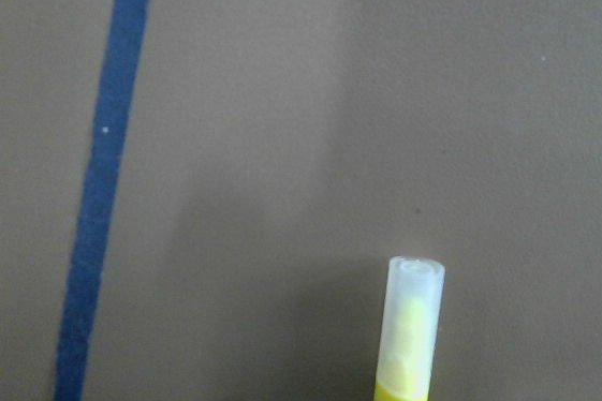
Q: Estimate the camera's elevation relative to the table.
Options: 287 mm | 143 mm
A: 143 mm
